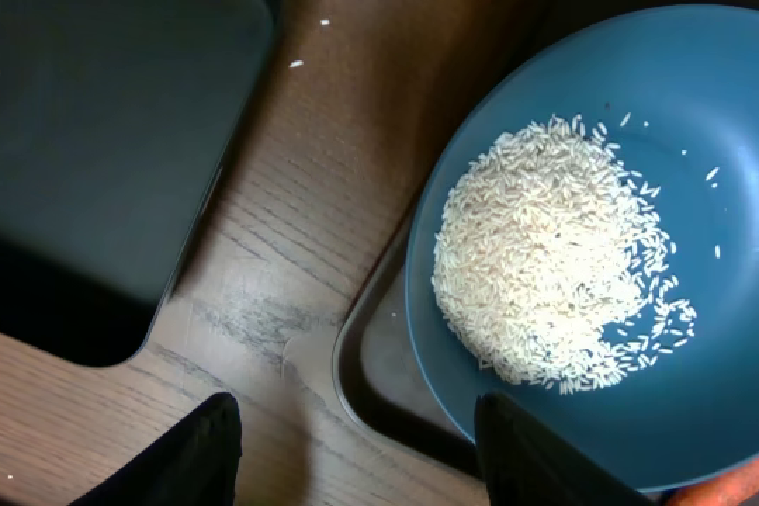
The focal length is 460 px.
Is the dark-blue bowl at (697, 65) left or right of the robot hand? right
Is the gripper more to the left than the rice at (547, 232) is? Write 1 for yes and 0 for no. 1
Q: Based on the wrist camera image, which vertical direction must the end effector shift to point directly at the dark-blue bowl? up
Looking down the gripper's axis, how far ahead of the tips is the rice at (547, 232)? 5.0 inches
Distance from the jaw tips to the dark-blue bowl along the approach axis? 5.1 inches
